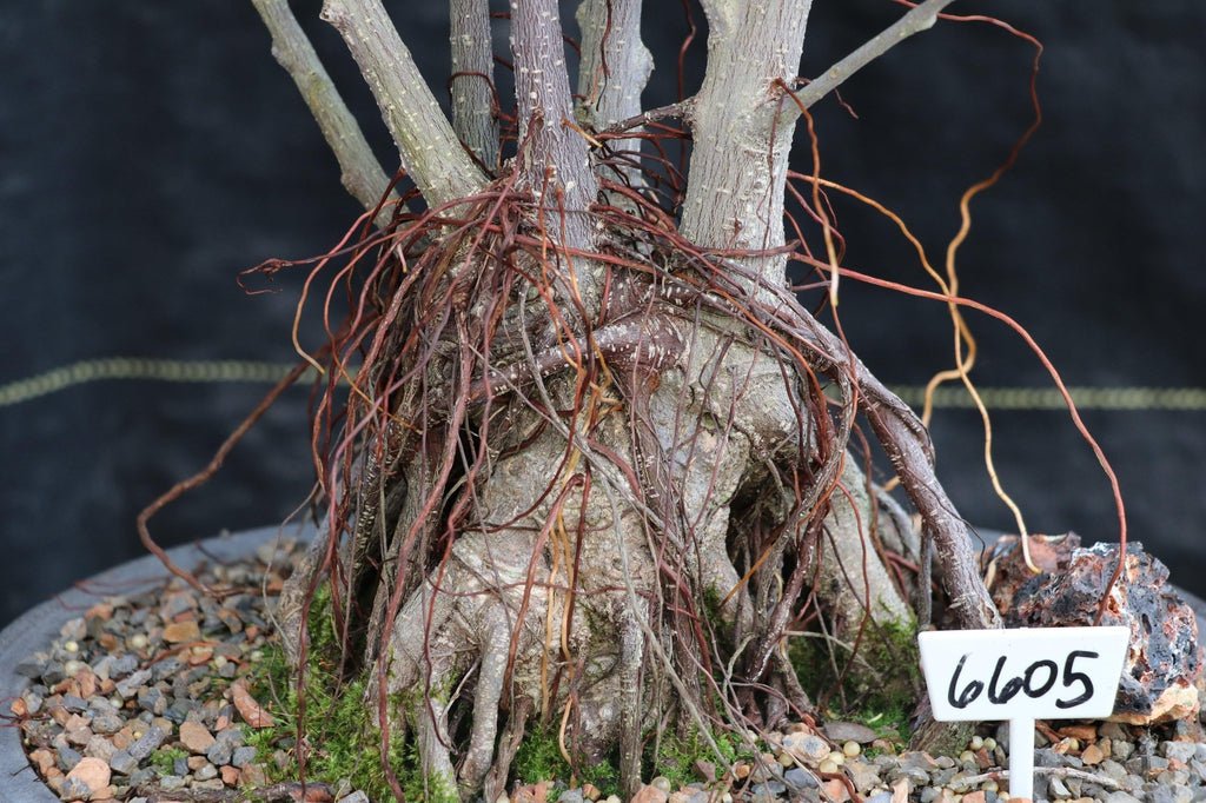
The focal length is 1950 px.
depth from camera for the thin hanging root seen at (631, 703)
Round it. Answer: Its depth is about 22 inches.
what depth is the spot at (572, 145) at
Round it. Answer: Estimated at 21 inches.
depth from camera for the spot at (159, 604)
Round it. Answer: Approximately 27 inches.
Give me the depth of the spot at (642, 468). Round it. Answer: 22 inches or so.
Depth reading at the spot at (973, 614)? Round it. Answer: Depth: 23 inches.
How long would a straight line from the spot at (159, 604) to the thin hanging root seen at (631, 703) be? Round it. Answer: About 8 inches apart.
